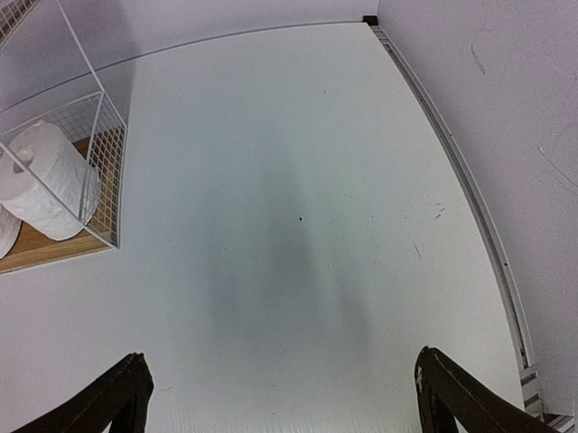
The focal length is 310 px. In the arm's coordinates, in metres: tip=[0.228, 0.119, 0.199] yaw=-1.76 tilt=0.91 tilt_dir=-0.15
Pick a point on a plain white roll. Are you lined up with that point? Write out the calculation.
Plain white roll: at (11, 225)
Spot straight below the gripper: (292, 362)
Offset right in the image ≈ -0.383 m
Offset up in the image ≈ 0.139 m
Image right, in the arm's axes = (cos(yaw), sin(yaw)) = (cos(-1.76), sin(-1.76)) = (-0.188, -0.982)
Image up, in the arm's axes = (-sin(yaw), cos(yaw)) = (0.982, -0.188)
Move = offset right × image right + offset up × image up = -0.383 × (-0.188, -0.982) + 0.139 × (0.982, -0.188) = (0.209, 0.350) m
New position = tip + move = (0.228, 0.119) + (0.209, 0.350) = (0.437, 0.469) m
Length of the move = √(0.209² + 0.350²) = 0.408 m
Lined up (within 0.02 m)? 0.408 ≥ 0.02, so no
